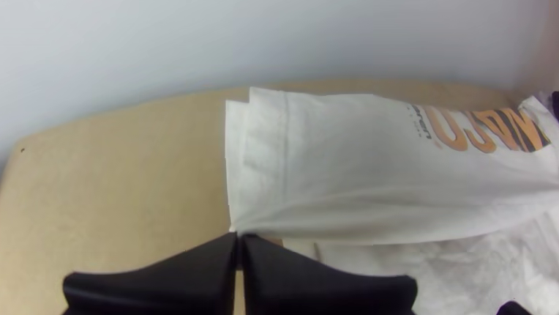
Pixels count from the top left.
### How far would I have to move to get from pixel 260,152 to the t-shirt at 374,161 in a straight line (centimeters)? Answer in a sentence.
It's about 8.7 centimeters.

### I want to know how far the t-shirt at 374,161 is from the camera. Use centimeters. Tell me briefly.
Depth: 18.3 centimeters.

### From the camera, how far is pixel 282,66 (centimeters)? Tell me briefly.
Maybe 38.9 centimeters.

### Of the two, pixel 211,206 and pixel 441,148, which one is farther back? Tell me briefly.
Looks like pixel 441,148.

### From where the camera stands, is pixel 442,216 or pixel 267,128 closer? Answer in a sentence.
It looks like pixel 442,216 is nearer.

### I want to know how far pixel 211,206 is from pixel 369,189. Use centimeters. Tell me briefly.
10.7 centimeters

### How far into the scene is pixel 260,152, counting from the camera (centimeters)? Tell me briefly.
About 18.1 centimeters.

### From the camera, how far is pixel 369,189 (centimeters)? Answer in a sentence.
It's about 16.2 centimeters away.

